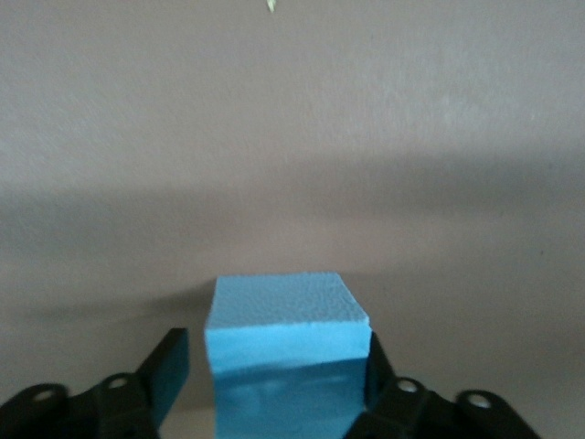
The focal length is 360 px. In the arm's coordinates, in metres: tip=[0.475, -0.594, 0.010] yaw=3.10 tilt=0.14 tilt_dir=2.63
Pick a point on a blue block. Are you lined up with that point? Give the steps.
Blue block: at (288, 347)
Where the gripper would land: (273, 357)
Gap right in the image ≈ 0.004 m
Gap up in the image ≈ 0.023 m
Image right, in the arm's axes = (cos(yaw), sin(yaw)) = (cos(3.10), sin(3.10)) = (-0.999, 0.042)
Image up, in the arm's axes = (-sin(yaw), cos(yaw)) = (-0.042, -0.999)
Move = gap right × image right + gap up × image up = 0.004 × (-0.999, 0.042) + 0.023 × (-0.042, -0.999) = (-0.005, -0.023) m
Goal = tip + move = (0.475, -0.594) + (-0.005, -0.023) = (0.470, -0.617) m
Distance to move = √((-0.005)² + (-0.023)²) = 0.024 m
Lined up (within 0.02 m)? 0.024 ≥ 0.02, so no
